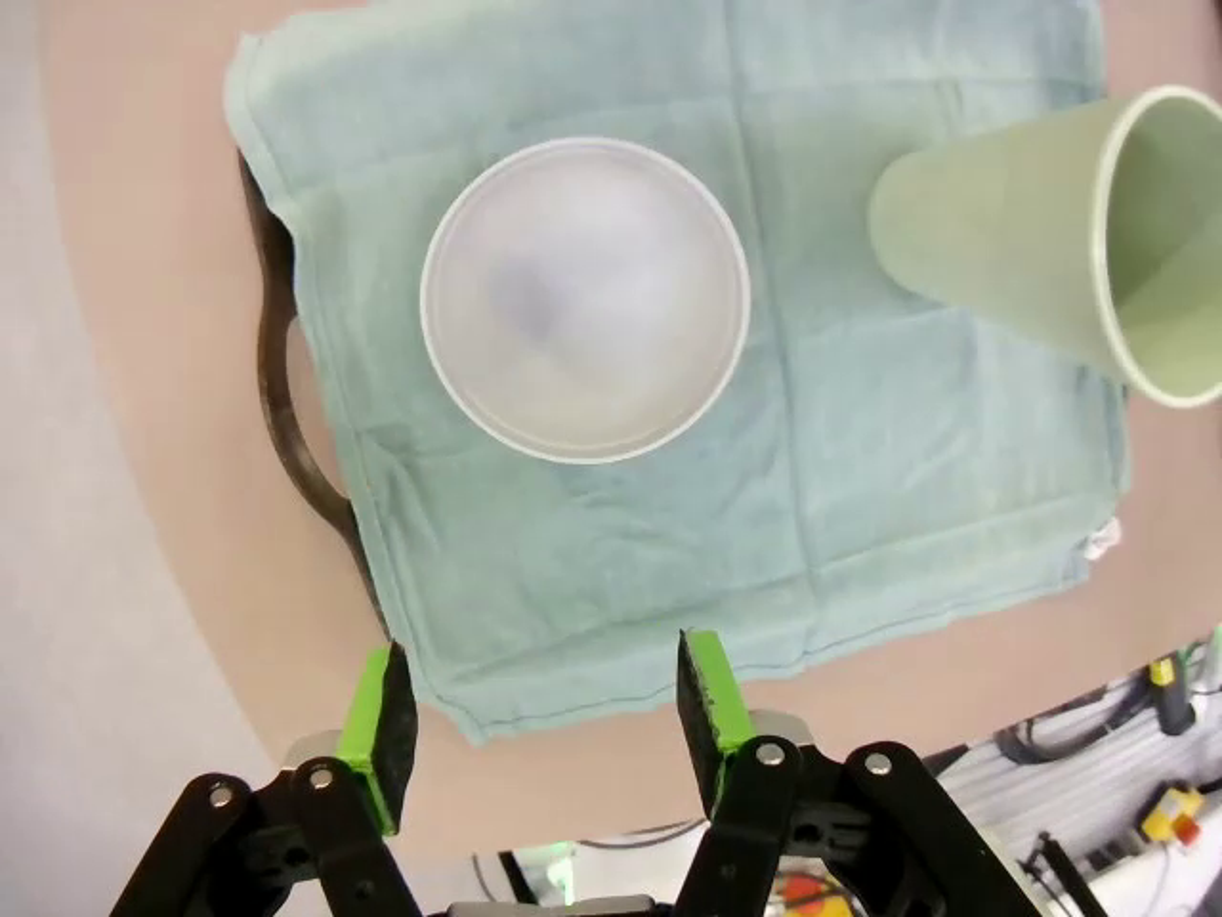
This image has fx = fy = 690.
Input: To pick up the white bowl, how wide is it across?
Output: 0.118 m.
